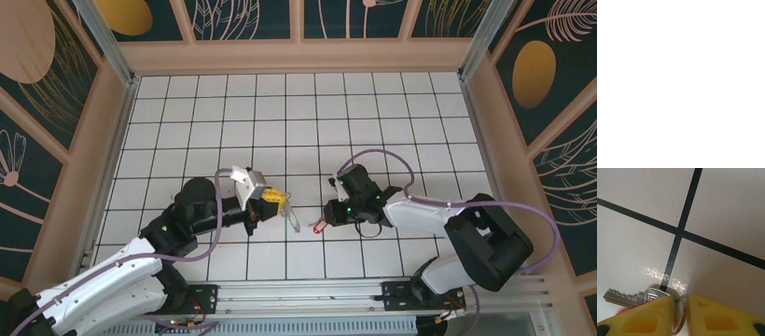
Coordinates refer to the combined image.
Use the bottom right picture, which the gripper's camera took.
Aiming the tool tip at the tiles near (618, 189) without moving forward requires 37 mm to the left and 45 mm up.
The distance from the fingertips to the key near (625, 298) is 43 mm.
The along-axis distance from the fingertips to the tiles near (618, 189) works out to 47 mm.
